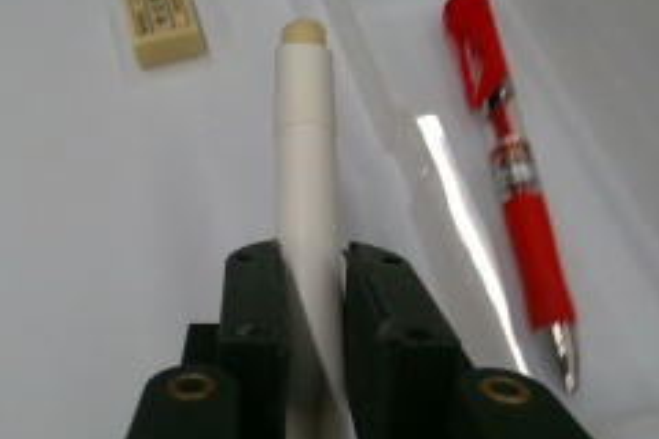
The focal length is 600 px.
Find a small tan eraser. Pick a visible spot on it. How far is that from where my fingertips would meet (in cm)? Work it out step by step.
Where the fingertips would meet: at (298, 281), depth: about 11.2 cm
Small tan eraser: at (160, 20), depth: about 19.9 cm
Forward = object depth - fingertip depth = 19.9 - 11.2 = 8.7 cm
Right of the fingertips: about -3.9 cm
Down from the fingertips: about -8.2 cm
Total distance = sqrt(forward^2 + right^2 + down^2) = sqrt(8.7^2 + (-3.9)^2 + (-8.2)^2) = 12.6 cm
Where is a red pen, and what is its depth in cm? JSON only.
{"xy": [506, 171], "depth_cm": 17.1}
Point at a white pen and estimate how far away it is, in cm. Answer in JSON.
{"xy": [303, 149], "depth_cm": 9.7}
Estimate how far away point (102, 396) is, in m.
0.15
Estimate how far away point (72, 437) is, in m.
0.15
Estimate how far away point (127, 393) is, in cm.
15.6
